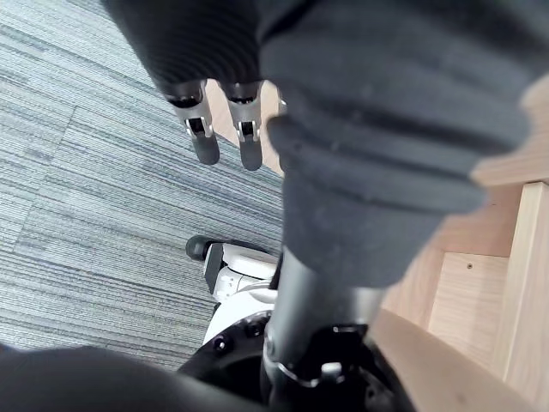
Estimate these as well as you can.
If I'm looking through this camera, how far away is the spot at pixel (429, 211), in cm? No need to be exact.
7
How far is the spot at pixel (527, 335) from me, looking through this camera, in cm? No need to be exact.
24
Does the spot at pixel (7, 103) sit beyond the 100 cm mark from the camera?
No
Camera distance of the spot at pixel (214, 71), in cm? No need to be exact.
7
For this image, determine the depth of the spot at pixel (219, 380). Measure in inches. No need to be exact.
3
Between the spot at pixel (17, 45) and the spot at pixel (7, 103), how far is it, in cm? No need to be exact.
12
